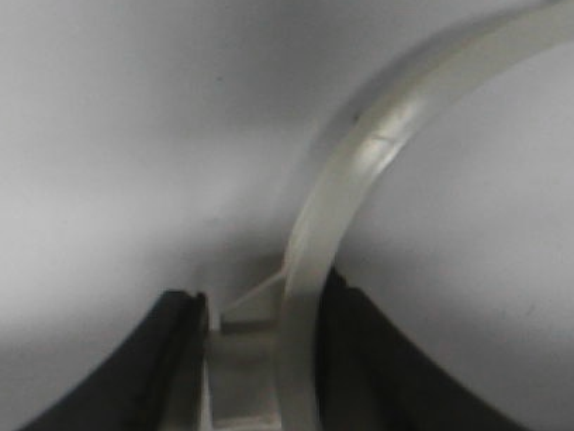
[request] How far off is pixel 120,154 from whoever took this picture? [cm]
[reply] 12.3 cm.
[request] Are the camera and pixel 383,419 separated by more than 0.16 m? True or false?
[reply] false
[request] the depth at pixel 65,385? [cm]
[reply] Pixel 65,385 sits about 13.0 cm away.
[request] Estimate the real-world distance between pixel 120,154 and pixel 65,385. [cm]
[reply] Best guess: 4.4 cm.
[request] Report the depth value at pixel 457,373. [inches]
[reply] Maybe 5.4 in.
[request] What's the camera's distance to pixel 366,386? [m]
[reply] I'd say 0.087 m.
